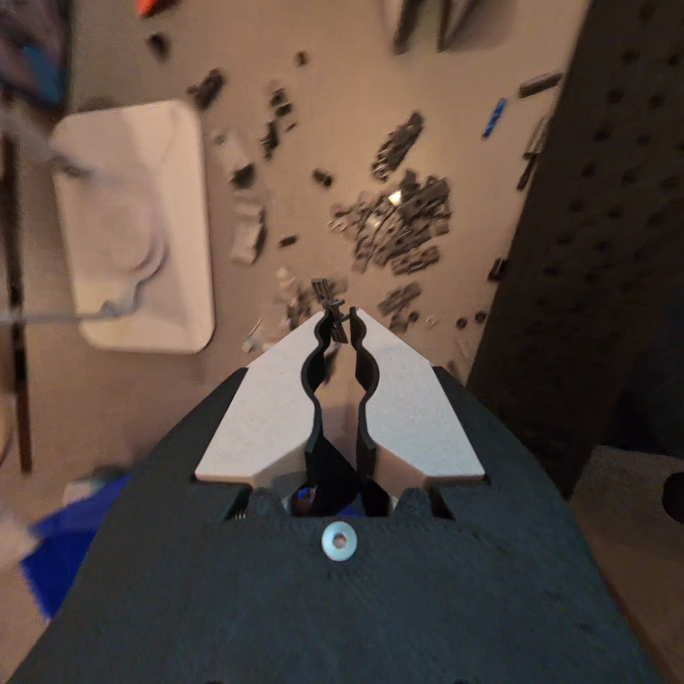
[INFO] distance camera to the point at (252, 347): 265mm
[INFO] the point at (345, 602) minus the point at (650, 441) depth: -324mm
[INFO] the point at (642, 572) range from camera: 991mm
